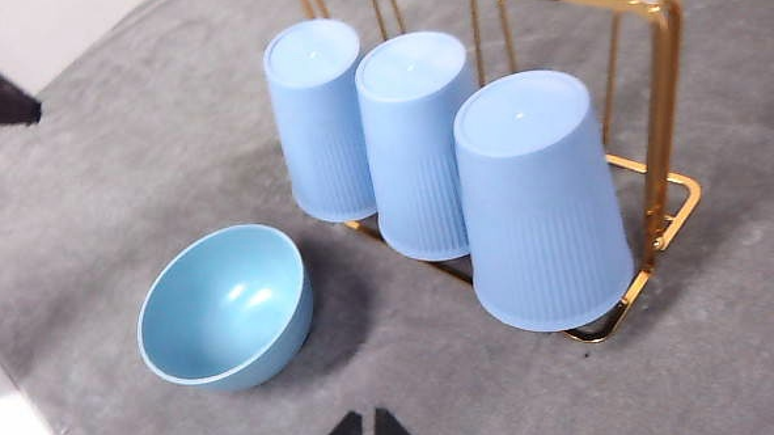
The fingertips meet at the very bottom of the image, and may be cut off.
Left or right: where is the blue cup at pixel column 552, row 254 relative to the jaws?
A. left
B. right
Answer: B. right
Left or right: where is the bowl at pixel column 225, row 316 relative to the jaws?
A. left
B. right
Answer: A. left
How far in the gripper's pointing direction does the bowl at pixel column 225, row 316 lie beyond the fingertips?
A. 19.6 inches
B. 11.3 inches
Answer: B. 11.3 inches
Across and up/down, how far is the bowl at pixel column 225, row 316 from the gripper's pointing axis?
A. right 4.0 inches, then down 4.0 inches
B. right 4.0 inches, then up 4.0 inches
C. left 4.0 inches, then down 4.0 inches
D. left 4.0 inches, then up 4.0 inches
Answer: C. left 4.0 inches, then down 4.0 inches
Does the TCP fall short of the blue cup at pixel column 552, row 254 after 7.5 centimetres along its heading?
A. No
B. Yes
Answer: B. Yes
